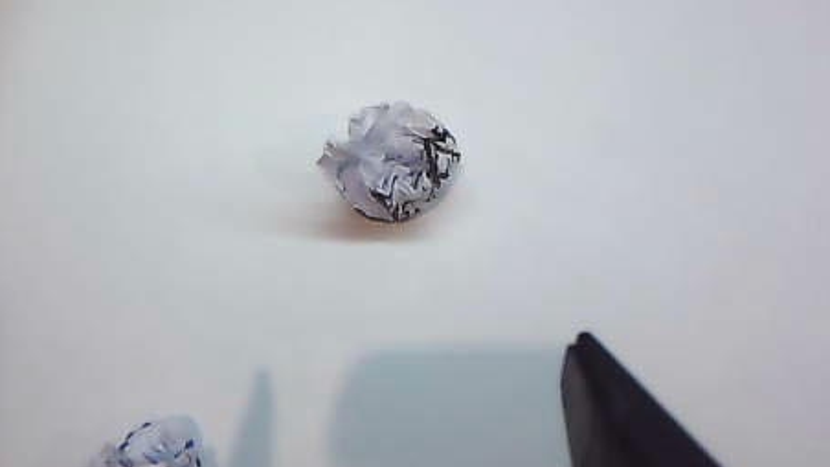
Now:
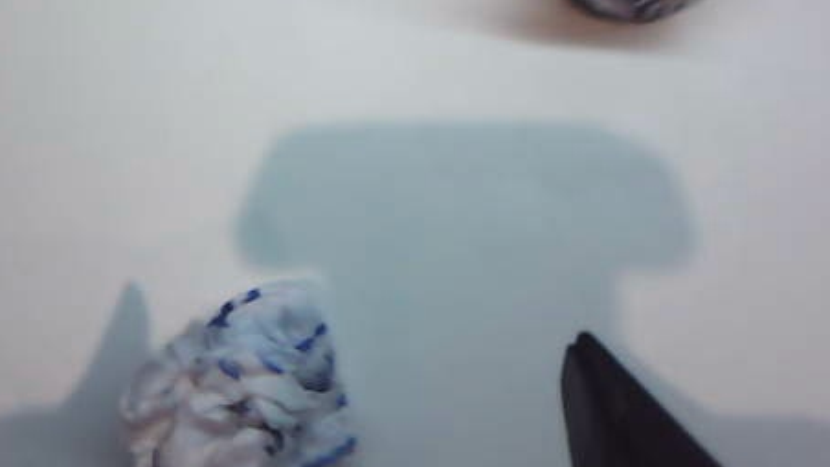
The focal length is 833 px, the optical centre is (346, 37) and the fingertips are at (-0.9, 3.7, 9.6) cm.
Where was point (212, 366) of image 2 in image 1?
[115, 464]
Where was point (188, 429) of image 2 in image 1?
out of view
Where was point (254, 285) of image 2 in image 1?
[147, 419]
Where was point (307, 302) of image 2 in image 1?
[181, 425]
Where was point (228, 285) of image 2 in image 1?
[131, 422]
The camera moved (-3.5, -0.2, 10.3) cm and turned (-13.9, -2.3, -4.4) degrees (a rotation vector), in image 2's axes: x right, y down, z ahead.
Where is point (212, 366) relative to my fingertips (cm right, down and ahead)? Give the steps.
Same point in image 1: (115, 464)
Lens distortion: small
With the camera's turn undone = (115, 464) rotated by (13.9, 2.3, 4.4) degrees = (147, 215)
Disparity in y = 215 - 366 = -151 px
Pixels from centre = 215 - 37 = 178 px
Depth = (focal length × move down - pixels from centre × move ahead) / disparity = (833 × (-0.2) - 178 × 10.3) / (-151) = (-166.6 - 1833.4) / (-151) = -2000 / (-151) = 13.2 cm
Right of the camera = (x - centre x) × depth / focal length = (212 - 346) × 13.2 / 833 = -2.1 cm
Down from the camera = (y - centre y) × depth / focal length = (366 - 37) × 13.2 / 833 = 5.2 cm
Offset = (right, down, depth) - fingertips = (-2.1, 5.2, 13.2) - (-0.9, 3.7, 9.6) = (-1.2, 1.5, 3.6) cm
Between the fingers? no
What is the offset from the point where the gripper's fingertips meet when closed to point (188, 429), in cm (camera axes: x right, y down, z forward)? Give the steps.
Same point in image 1: out of view, so can't triangulate
Depth by eye ≈ 13.0 cm
Right of the camera = (x - centre x) × depth / focal length = (188 - 346) × 13.0 / 833 = -2.5 cm
Down from the camera = (y - centre y) × depth / focal length = (429 - 37) × 13.0 / 833 = 6.1 cm
Offset = (right, down, depth) - fingertips = (-2.5, 6.1, 13.0) - (-0.9, 3.7, 9.6) = (-1.6, 2.4, 3.4) cm
Between the fingers? no
